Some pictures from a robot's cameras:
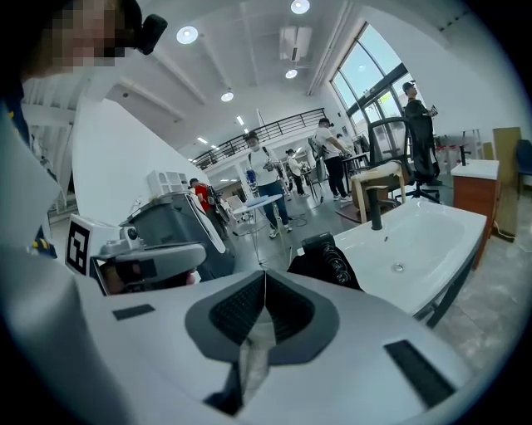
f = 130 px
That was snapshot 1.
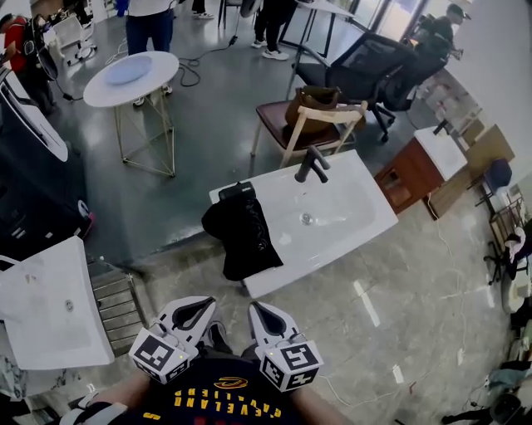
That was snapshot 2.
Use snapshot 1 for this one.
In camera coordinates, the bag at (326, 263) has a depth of 0.34 metres.
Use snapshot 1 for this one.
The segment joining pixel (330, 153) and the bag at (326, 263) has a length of 2.27 metres.
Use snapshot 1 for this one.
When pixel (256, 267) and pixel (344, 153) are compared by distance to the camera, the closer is pixel (256, 267).
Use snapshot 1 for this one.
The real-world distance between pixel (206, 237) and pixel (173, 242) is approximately 0.36 metres.
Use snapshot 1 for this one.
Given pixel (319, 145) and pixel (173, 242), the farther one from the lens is pixel (319, 145).
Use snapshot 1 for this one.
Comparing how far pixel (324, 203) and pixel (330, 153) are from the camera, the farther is pixel (324, 203).
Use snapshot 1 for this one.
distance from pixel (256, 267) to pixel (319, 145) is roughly 2.25 metres
